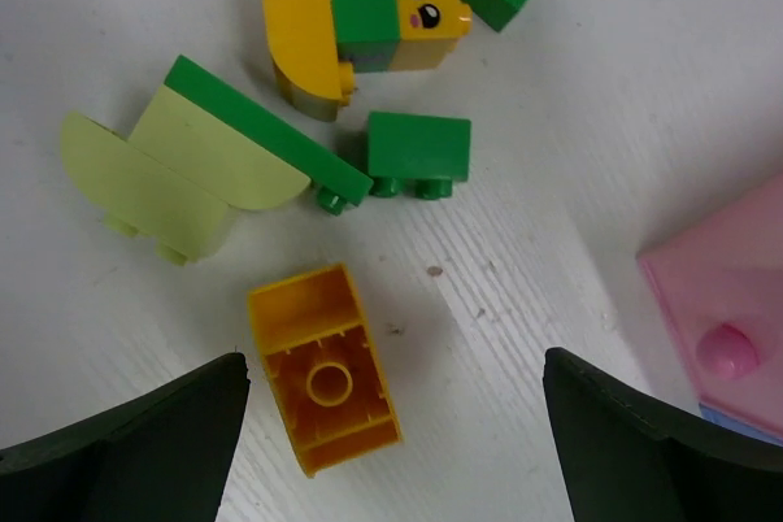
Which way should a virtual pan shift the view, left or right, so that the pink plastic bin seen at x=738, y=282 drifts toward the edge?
left

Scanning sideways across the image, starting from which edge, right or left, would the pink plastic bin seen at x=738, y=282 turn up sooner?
right

